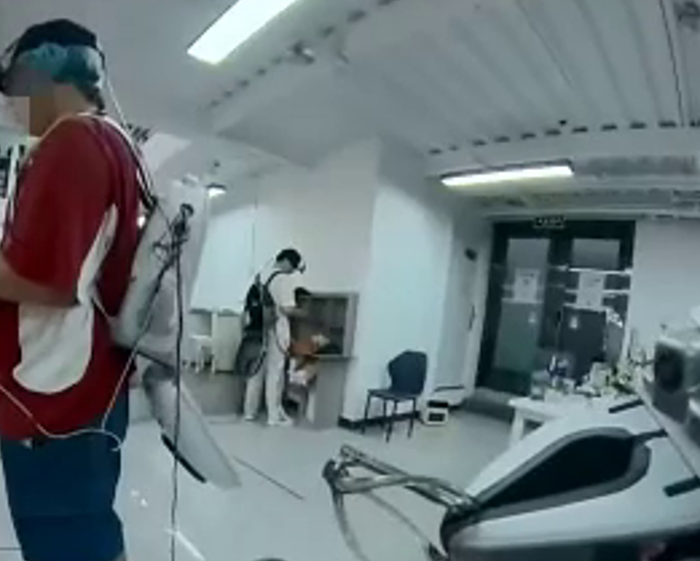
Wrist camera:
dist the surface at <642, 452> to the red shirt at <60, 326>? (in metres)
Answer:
0.833 meters or so.
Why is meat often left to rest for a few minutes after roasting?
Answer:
Resting helps the meat hold on to its juices when it is cut.
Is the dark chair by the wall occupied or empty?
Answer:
Empty
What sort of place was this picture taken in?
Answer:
It is an indoor room with white walls, a pale floor and bright ceiling lights.
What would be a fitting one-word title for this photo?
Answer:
Workspace
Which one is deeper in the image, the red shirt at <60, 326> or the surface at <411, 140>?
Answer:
That's the surface at <411, 140>.
